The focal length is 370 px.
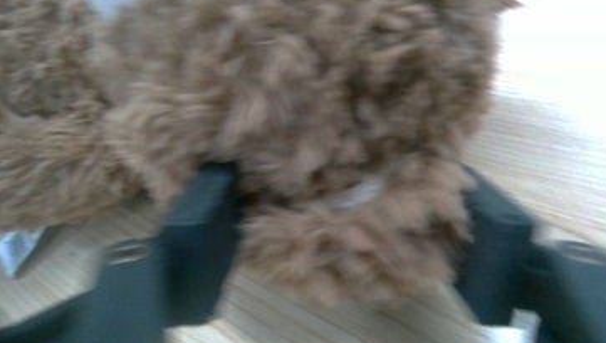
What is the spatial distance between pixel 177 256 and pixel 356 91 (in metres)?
0.048

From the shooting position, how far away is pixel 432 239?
0.248ft

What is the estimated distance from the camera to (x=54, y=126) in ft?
0.504

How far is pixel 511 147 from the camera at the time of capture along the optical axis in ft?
0.457

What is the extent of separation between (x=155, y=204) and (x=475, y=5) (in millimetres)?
155

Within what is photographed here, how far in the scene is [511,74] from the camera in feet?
0.539

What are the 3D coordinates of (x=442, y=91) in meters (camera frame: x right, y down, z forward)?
(0.029, -0.016, 0.075)

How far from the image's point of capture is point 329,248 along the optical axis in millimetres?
79

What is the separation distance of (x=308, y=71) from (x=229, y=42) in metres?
0.018

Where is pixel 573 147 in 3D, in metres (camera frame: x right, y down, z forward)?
(0.098, -0.009, 0.132)

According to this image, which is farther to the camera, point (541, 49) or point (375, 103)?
point (541, 49)

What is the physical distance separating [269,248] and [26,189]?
12.7 centimetres

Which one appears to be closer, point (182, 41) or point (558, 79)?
point (182, 41)

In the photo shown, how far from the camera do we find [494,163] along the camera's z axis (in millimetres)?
136

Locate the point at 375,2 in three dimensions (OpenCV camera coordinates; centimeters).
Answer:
(1.4, -3.3, 7.0)

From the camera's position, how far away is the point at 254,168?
3.22 inches

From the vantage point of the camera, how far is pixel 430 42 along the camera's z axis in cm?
7.0

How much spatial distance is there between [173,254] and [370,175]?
0.141ft

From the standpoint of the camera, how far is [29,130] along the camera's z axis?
15.2 cm

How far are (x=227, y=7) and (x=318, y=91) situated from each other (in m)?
0.026
